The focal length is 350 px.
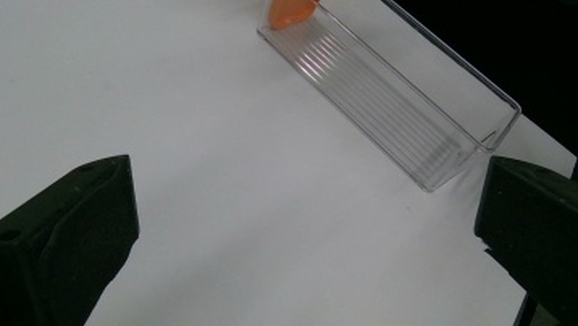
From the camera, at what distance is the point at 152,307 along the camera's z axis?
20.4cm

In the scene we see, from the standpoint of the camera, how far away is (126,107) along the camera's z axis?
277 millimetres

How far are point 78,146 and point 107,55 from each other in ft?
0.32

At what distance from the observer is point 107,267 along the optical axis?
77 mm

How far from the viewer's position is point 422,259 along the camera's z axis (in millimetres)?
289

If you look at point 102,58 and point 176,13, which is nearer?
point 102,58

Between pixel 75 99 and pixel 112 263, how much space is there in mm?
235

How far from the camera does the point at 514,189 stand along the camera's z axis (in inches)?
3.16

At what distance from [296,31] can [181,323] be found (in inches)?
12.81

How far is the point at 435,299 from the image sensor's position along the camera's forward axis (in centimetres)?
27.2

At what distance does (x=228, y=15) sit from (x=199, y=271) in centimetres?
28.3

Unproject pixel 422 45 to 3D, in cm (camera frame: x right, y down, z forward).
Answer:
(15.4, -13.5, 40.7)

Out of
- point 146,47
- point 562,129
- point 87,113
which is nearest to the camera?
point 87,113

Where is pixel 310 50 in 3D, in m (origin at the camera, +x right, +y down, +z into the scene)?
(0.024, -0.126, 0.395)

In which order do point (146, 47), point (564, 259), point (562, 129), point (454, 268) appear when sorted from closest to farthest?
1. point (564, 259)
2. point (454, 268)
3. point (146, 47)
4. point (562, 129)

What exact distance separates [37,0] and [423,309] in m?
0.41

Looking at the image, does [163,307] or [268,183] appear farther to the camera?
[268,183]

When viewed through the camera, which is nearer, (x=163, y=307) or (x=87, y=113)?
(x=163, y=307)

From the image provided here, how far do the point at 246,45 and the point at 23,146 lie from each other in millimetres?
221

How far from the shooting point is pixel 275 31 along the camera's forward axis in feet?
1.29

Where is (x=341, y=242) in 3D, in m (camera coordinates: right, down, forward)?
(0.041, 0.062, 0.273)

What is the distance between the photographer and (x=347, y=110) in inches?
14.19

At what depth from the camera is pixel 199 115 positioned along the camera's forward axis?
0.972ft
